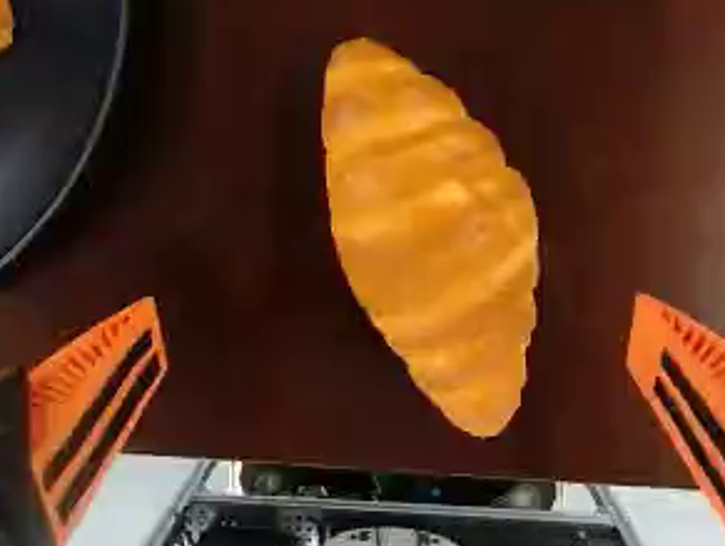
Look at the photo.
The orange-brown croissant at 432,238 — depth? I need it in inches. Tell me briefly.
Looks like 7.2 inches.
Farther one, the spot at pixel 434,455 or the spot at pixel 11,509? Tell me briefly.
Looks like the spot at pixel 434,455.
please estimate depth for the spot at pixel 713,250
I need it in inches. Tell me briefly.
Around 8.8 inches.
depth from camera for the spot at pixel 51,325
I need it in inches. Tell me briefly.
The spot at pixel 51,325 sits about 9.7 inches away.
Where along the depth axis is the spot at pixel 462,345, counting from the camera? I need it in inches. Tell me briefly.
I'd estimate 7.8 inches.
